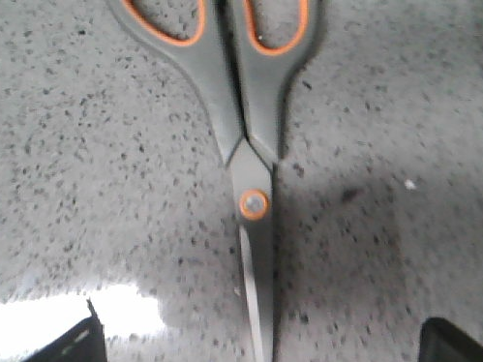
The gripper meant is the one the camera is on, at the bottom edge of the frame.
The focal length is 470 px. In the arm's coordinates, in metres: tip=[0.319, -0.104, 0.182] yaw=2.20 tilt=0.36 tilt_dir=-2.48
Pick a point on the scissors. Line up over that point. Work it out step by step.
Scissors: pixel (247, 108)
Where the gripper would land: (272, 302)
Error right in the image ≈ -0.007 m
Error up in the image ≈ 0.075 m
Image right, in the arm's axes = (cos(yaw), sin(yaw)) = (cos(2.20), sin(2.20)) = (-0.589, 0.808)
Image up, in the arm's axes = (-sin(yaw), cos(yaw)) = (-0.808, -0.589)
Move = error right × image right + error up × image up = -0.007 × (-0.589, 0.808) + 0.075 × (-0.808, -0.589) = (-0.056, -0.050) m
Goal = tip + move = (0.319, -0.104) + (-0.056, -0.050) = (0.263, -0.154) m
Length of the move = √((-0.056)² + (-0.050)²) = 0.075 m
Lined up to begin with (within 0.02 m)? 0.075 ≥ 0.02, so no
